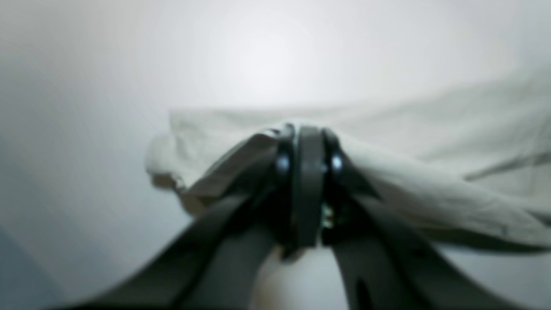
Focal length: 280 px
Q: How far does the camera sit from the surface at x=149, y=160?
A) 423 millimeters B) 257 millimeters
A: B
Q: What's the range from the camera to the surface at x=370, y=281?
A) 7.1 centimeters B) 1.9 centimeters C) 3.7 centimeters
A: A
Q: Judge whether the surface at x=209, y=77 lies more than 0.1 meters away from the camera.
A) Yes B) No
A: A
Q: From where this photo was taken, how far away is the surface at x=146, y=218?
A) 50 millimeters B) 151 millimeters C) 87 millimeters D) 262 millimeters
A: D
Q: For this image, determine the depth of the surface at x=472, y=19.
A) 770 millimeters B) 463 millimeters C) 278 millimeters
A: C
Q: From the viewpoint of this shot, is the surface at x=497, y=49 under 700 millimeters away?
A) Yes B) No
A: A
